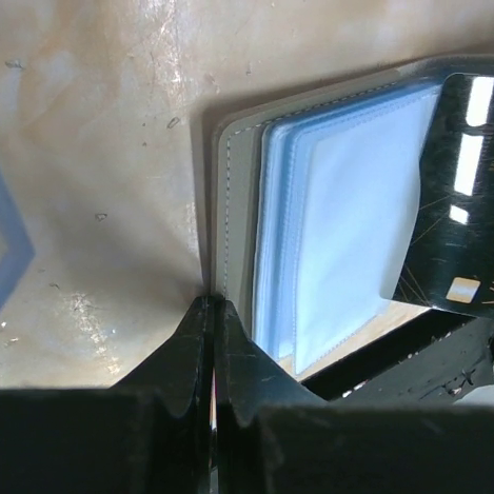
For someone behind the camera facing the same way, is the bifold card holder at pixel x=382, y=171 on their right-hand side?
Yes
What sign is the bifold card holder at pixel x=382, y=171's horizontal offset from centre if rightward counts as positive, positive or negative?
Positive
